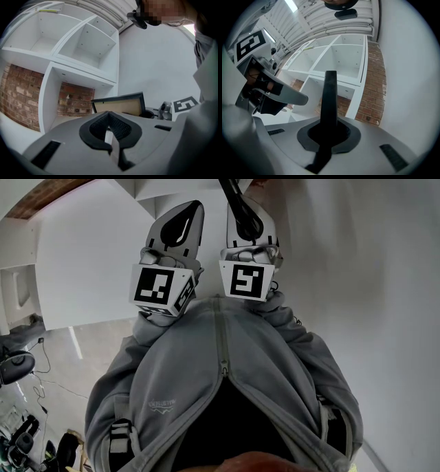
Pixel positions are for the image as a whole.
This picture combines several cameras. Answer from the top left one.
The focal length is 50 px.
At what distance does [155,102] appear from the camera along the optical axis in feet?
1.095

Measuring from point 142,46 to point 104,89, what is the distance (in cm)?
74.3

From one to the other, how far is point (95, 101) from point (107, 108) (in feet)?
0.192

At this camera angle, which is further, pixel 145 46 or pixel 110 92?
pixel 145 46

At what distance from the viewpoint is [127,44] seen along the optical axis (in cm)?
71.6

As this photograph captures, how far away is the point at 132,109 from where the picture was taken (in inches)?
4.92

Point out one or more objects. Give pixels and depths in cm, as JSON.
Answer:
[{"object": "plain white wall", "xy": [153, 65], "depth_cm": 39.0}]

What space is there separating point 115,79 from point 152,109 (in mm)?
199

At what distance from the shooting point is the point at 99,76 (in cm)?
20.5

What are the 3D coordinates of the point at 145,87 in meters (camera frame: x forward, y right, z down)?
(0.432, 0.344, 0.006)

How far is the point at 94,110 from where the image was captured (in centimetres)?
21.5

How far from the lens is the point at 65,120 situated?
213mm

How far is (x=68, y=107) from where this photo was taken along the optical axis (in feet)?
1.134

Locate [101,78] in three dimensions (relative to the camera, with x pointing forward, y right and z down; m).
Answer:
(0.211, -0.030, -0.036)

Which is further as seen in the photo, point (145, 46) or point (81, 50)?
point (145, 46)

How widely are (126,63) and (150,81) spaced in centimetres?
40.9

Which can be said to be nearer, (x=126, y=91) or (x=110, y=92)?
(x=110, y=92)

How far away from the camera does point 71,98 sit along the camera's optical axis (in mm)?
370
